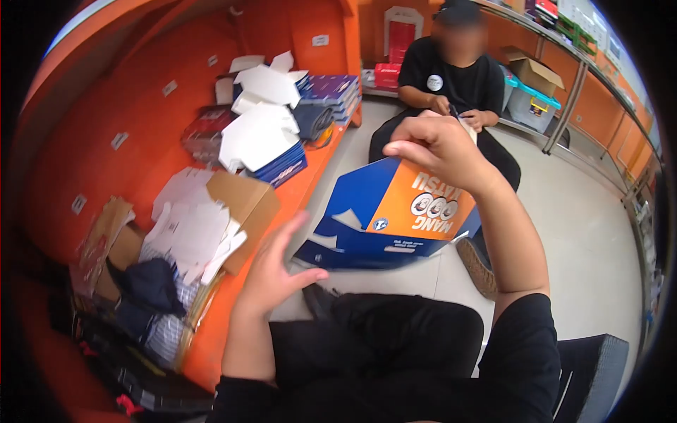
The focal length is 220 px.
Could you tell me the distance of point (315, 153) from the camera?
2.531ft

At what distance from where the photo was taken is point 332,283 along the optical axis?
72.0cm

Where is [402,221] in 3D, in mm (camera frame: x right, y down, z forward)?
(81, 3, 269)

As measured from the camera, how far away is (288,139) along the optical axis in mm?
711

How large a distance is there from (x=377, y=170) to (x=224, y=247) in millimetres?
424

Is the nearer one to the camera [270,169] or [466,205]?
[466,205]

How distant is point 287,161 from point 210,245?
35.6 centimetres

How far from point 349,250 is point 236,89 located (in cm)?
85.6

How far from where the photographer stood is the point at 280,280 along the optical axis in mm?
247

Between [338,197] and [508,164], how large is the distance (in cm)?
96.5

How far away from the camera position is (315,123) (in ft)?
2.439

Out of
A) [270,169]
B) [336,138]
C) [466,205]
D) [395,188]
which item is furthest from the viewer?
[336,138]

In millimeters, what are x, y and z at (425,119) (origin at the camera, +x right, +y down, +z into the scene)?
(79, -90, 173)

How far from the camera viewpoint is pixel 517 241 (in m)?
0.191

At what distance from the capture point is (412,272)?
2.329 ft

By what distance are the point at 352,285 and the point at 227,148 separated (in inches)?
24.36

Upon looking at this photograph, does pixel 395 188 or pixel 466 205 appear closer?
pixel 395 188

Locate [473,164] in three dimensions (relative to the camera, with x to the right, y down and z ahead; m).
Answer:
(0.131, -0.052, 0.177)

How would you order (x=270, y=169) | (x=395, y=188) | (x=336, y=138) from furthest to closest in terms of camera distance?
(x=336, y=138)
(x=270, y=169)
(x=395, y=188)

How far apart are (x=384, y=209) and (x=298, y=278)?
13.0 cm

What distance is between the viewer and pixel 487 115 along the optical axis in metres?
0.733

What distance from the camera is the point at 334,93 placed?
79.4cm
